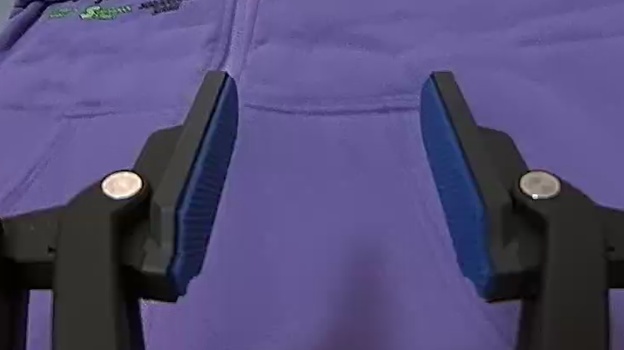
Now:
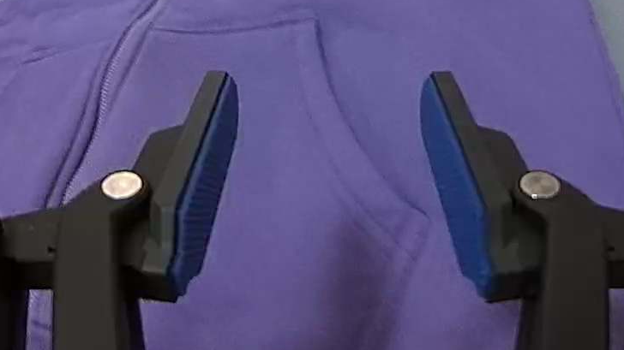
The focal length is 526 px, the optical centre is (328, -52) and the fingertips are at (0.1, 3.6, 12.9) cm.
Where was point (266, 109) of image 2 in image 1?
[363, 198]
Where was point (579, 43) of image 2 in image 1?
out of view
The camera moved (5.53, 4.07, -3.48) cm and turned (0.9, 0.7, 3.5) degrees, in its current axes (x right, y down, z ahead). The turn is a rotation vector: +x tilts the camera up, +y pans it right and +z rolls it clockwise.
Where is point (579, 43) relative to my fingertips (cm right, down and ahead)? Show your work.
In image 1: out of view, so can't triangulate
Estimated depth ~ 20.4 cm
Right of the camera ~ 10.7 cm
Down from the camera ~ 4.0 cm
From the fingertips = (right, down, depth) - fingertips = (10.7, 4.0, 20.4) - (0.1, 3.6, 12.9) = (10.6, 0.4, 7.5) cm
Between the fingers? no
